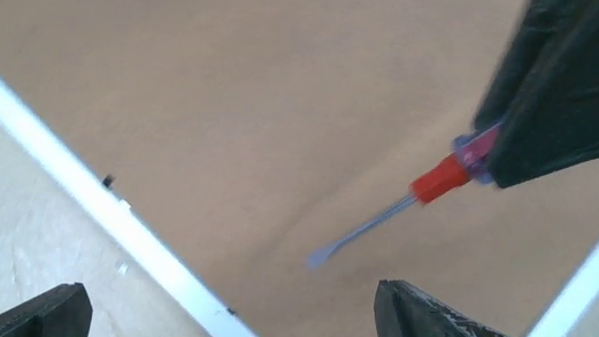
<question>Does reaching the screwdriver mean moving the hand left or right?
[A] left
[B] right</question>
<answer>[B] right</answer>
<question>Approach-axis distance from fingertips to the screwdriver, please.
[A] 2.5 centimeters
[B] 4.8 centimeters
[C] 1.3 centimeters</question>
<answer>[B] 4.8 centimeters</answer>
